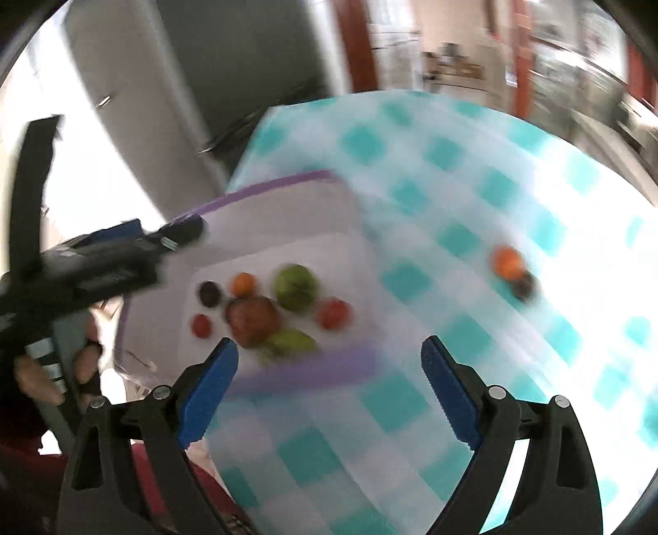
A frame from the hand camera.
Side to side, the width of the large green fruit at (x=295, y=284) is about 6 cm.
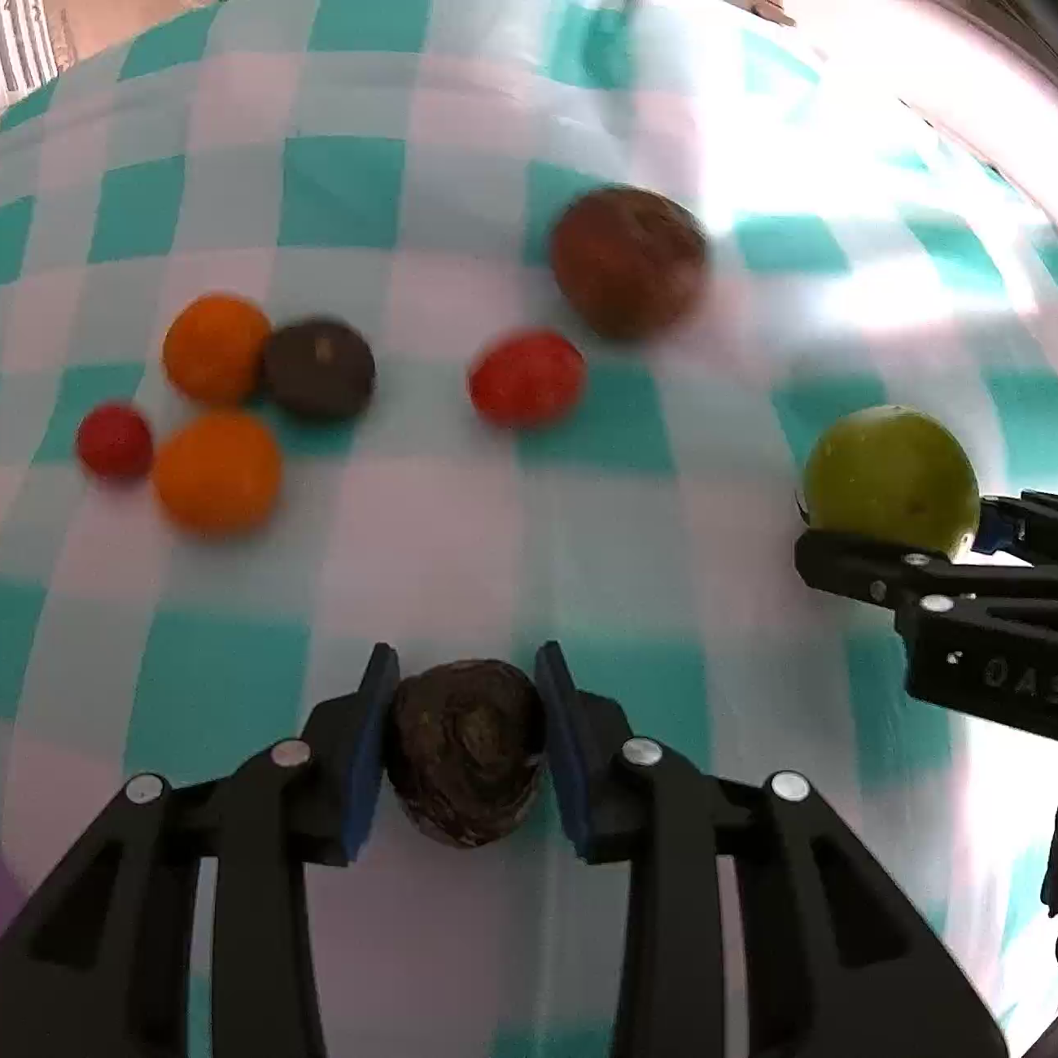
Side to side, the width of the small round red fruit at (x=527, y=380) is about 4 cm.
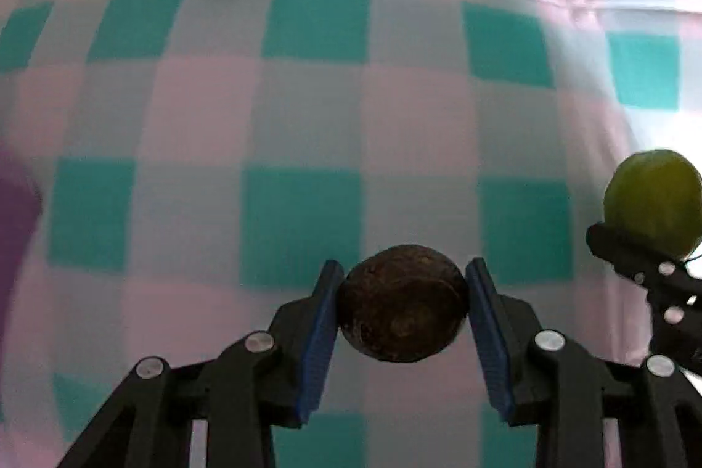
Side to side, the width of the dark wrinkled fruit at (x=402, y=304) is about 4 cm.
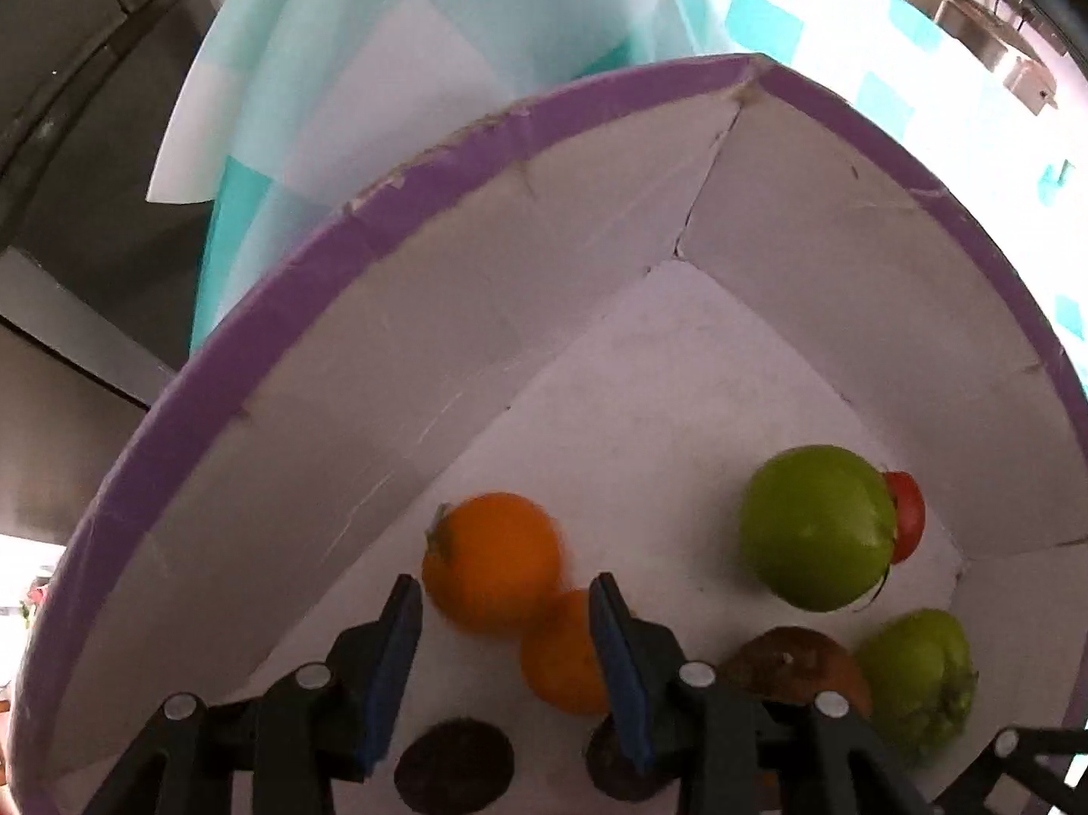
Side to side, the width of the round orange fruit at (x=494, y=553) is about 4 cm.
